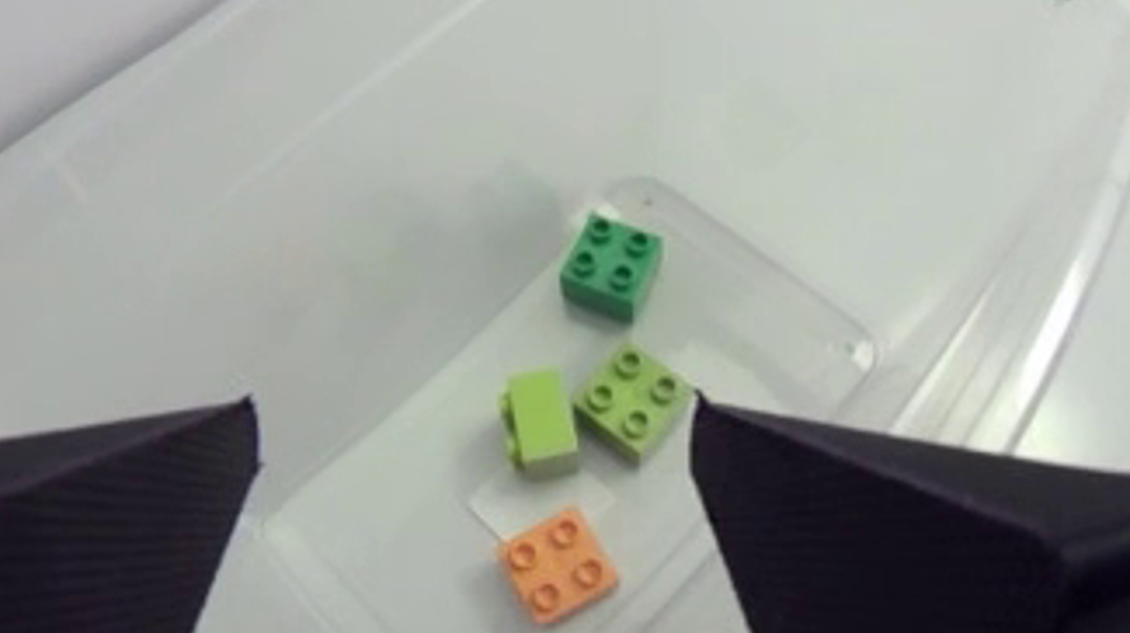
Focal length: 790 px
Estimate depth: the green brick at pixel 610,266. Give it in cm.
30.3 cm.
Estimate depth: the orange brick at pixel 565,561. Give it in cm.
24.4 cm.
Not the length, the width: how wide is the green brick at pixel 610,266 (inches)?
1.4 in.
